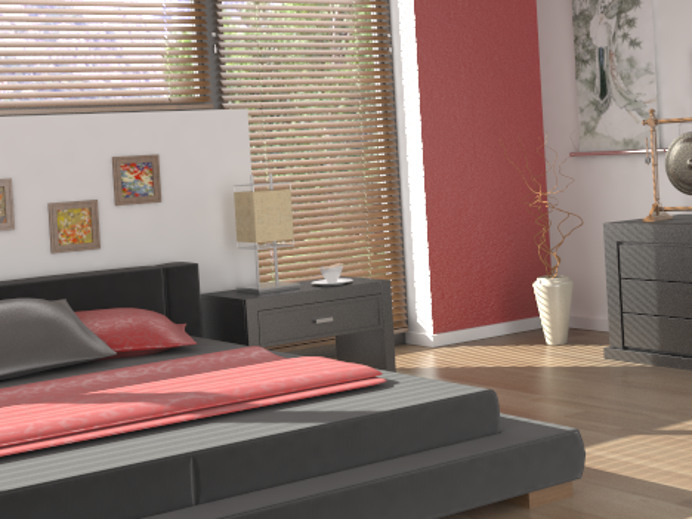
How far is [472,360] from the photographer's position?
603cm

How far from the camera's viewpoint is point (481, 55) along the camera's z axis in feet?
21.7

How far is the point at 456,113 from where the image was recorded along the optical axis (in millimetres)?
6534

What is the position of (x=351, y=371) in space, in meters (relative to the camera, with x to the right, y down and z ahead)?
(0.02, 0.32, 3.86)

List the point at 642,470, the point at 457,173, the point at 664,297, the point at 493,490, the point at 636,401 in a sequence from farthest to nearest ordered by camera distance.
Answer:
the point at 457,173 > the point at 664,297 > the point at 636,401 > the point at 642,470 > the point at 493,490

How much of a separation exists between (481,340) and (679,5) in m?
1.93

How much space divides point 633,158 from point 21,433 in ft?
12.5

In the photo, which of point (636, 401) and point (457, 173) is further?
point (457, 173)

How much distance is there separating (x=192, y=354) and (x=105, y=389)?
79cm

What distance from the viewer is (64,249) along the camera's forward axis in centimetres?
537

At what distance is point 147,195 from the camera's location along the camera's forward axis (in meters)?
5.56

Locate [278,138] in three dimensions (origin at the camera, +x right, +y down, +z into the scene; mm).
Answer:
(-316, -577, 6271)

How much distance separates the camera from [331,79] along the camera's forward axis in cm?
636

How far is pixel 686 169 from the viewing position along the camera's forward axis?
18.2ft

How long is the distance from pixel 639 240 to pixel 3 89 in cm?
272

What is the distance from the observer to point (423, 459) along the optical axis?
3.43 metres

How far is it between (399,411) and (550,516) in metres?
0.48

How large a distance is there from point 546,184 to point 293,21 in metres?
1.63

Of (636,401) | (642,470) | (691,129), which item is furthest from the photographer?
(691,129)

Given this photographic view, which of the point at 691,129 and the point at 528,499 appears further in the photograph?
the point at 691,129

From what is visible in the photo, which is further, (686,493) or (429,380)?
(429,380)

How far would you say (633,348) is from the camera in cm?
569

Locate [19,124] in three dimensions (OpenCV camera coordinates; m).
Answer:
(-1.27, -0.53, 5.27)
